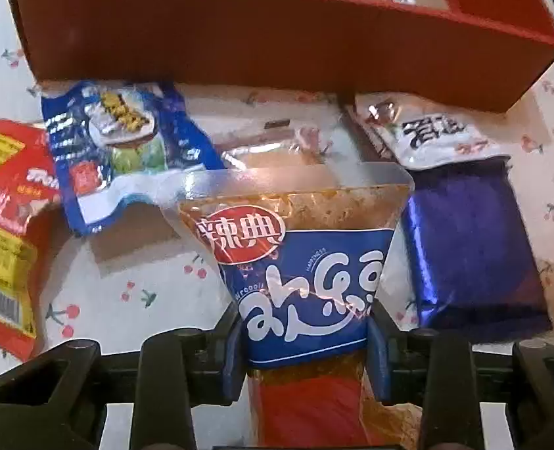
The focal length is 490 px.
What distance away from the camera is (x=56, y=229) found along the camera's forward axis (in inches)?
7.92

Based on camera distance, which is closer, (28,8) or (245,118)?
(28,8)

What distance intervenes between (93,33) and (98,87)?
0.095 ft

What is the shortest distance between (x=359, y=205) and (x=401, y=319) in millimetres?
99

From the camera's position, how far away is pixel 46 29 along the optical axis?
20.0 cm

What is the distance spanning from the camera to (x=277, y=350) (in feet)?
0.41

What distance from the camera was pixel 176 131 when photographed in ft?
0.70

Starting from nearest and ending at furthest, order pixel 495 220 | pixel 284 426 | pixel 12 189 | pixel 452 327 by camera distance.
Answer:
pixel 284 426, pixel 12 189, pixel 452 327, pixel 495 220

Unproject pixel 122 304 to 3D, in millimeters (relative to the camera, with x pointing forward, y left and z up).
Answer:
(196, 64, -33)

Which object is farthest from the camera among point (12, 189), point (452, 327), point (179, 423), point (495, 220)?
point (495, 220)

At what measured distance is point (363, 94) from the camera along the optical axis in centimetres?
26.3

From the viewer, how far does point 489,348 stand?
21.6cm

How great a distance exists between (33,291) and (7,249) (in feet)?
0.08

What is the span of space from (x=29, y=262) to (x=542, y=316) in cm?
23.9

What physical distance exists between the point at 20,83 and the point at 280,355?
0.668 feet

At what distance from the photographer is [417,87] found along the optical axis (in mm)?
259

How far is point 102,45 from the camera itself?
21.5 centimetres

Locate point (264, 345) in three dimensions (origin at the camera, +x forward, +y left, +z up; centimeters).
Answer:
(12.5, 0.3, -3.1)

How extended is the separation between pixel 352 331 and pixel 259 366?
0.03 m

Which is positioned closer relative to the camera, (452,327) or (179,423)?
(179,423)

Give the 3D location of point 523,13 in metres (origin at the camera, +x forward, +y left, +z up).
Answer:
(0.254, -0.150, 0.129)

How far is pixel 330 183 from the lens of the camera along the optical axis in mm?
139
